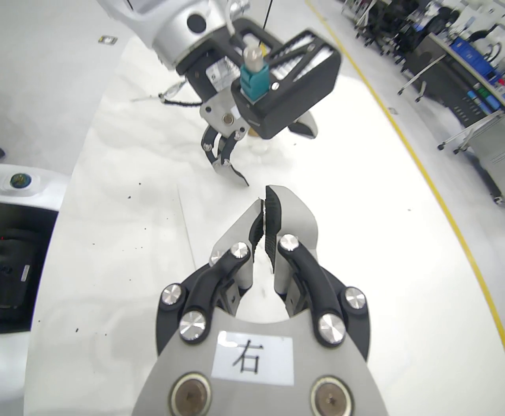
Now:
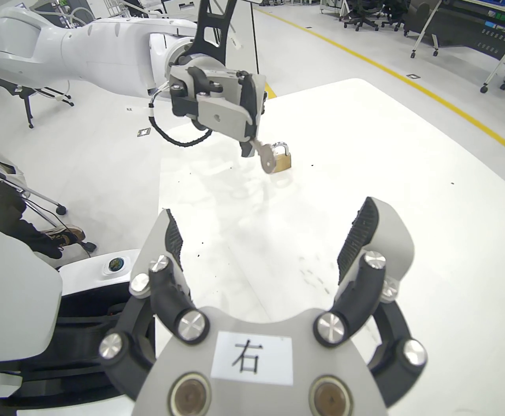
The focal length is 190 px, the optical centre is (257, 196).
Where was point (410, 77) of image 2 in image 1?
[390, 110]
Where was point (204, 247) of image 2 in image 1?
[140, 190]
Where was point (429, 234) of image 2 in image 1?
[380, 249]
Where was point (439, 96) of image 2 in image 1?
[403, 138]
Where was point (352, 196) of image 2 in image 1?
[324, 189]
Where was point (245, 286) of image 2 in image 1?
[180, 251]
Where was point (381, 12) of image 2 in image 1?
[391, 41]
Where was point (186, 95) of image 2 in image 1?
moved
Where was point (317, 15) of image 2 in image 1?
[337, 12]
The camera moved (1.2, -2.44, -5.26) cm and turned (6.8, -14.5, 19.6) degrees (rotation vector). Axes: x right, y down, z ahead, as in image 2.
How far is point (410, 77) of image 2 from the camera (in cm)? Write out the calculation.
Match in image 1: (390, 110)
Lens distortion: too large to triangulate
Depth by eye ~ 208.5 cm
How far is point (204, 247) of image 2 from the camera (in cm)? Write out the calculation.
Match in image 1: (140, 190)
Lens distortion: too large to triangulate
Depth by eye ~ 29.2 cm
